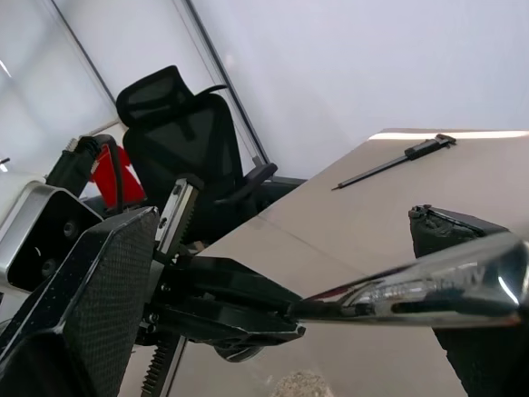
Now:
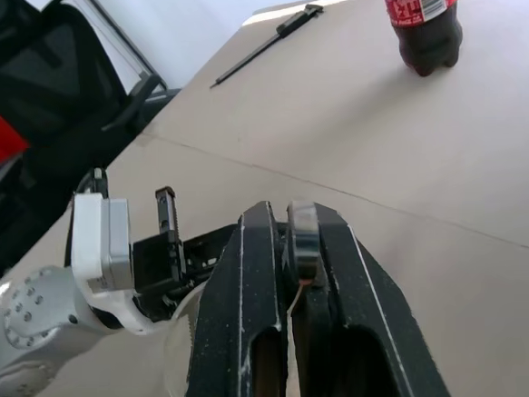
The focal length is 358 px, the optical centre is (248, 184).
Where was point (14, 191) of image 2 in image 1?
hidden
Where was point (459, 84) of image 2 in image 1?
out of view
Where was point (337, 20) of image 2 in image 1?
[473, 155]
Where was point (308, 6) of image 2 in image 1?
[439, 136]
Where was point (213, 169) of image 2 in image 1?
[327, 269]
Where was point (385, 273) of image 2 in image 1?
on the gripper
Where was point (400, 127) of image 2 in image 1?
out of view
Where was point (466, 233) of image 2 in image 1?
out of view
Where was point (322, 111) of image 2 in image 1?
hidden
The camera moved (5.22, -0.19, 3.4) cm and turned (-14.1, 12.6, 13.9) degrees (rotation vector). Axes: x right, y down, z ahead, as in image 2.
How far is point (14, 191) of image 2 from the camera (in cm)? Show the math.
In image 1: hidden, so can't triangulate
Depth by eye ≈ 111.5 cm
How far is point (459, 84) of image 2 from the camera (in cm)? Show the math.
In image 1: out of view, so can't triangulate
Depth by eye ≈ 33.7 cm
